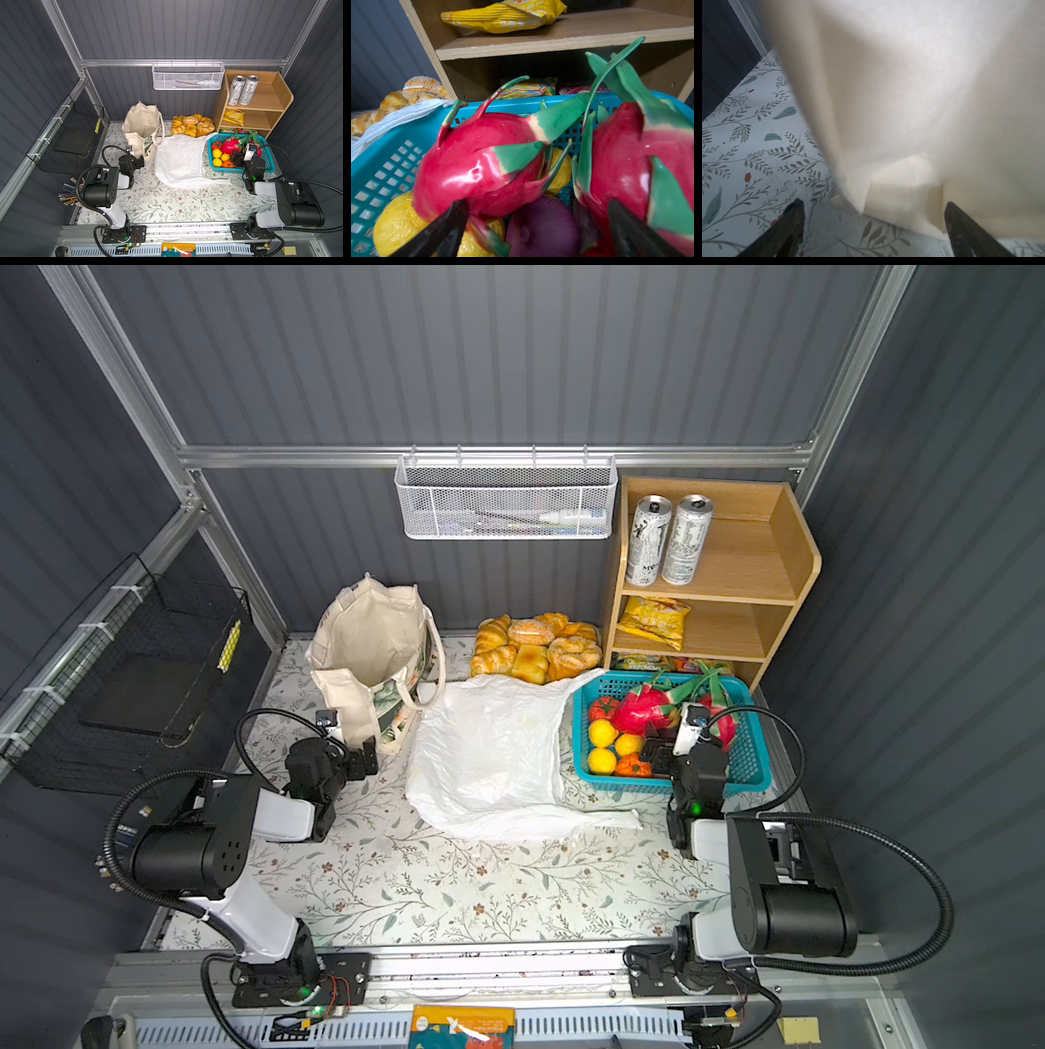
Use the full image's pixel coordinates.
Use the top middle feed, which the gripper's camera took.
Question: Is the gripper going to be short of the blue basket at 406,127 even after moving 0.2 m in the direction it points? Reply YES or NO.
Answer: NO

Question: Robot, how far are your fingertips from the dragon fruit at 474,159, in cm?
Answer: 4.9

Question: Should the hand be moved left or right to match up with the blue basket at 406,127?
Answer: left

